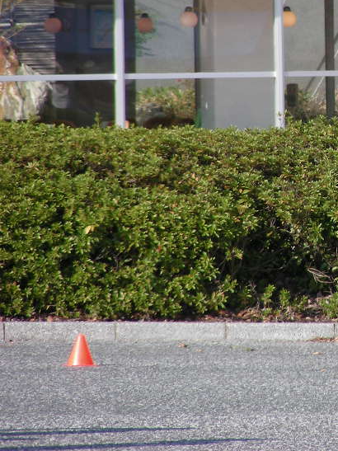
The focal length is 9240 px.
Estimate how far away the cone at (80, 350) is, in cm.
4060.0
